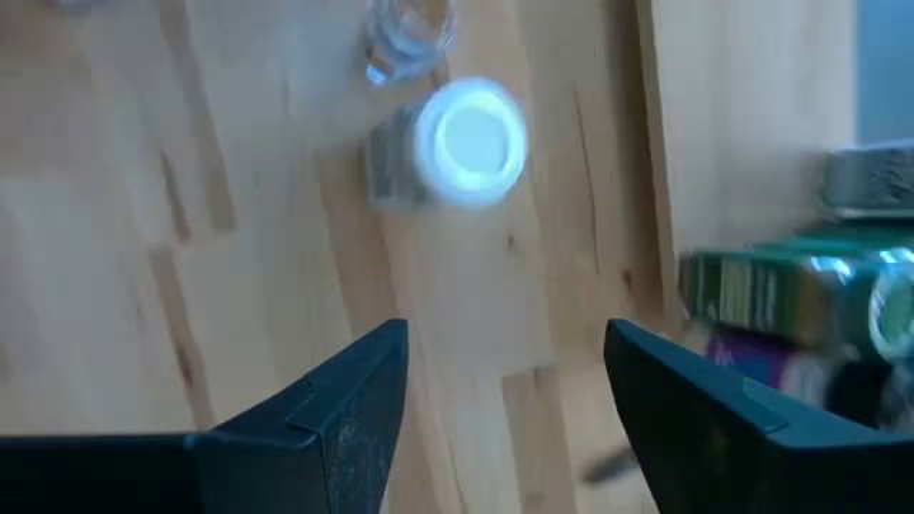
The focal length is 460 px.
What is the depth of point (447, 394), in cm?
29.2
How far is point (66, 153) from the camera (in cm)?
20.9
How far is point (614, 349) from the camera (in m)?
0.100
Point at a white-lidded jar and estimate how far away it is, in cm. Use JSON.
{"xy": [446, 152], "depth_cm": 16.5}
